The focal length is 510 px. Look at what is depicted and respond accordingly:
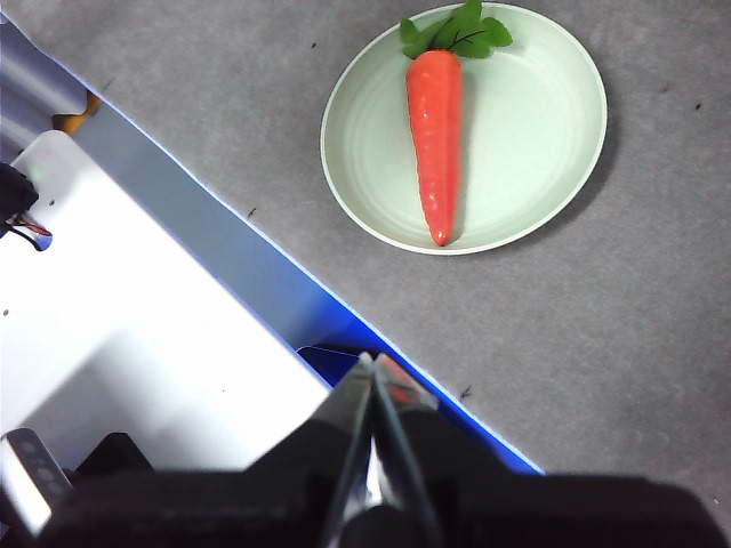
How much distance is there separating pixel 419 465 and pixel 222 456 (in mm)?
327

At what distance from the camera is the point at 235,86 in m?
0.46

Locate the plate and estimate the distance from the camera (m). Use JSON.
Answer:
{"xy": [525, 127], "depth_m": 0.374}

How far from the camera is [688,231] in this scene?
0.33 m

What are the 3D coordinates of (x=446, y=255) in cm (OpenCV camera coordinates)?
(5.1, -1.2, 36.7)

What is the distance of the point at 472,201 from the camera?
36.9 cm

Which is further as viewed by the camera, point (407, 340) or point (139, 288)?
point (139, 288)

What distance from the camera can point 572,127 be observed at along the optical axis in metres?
0.36

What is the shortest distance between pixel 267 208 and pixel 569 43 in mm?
252

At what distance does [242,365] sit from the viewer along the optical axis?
0.38m

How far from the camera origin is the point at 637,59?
0.37 m

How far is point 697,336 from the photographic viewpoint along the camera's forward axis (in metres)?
0.31

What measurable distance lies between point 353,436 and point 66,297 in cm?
43.1

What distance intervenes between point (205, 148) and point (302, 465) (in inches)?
16.27

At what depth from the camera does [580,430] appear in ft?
1.03

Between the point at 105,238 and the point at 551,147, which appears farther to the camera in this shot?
the point at 105,238

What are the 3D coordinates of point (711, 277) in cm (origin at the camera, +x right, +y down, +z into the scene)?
(20.6, 0.3, 31.7)

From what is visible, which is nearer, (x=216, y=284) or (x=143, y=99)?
(x=216, y=284)
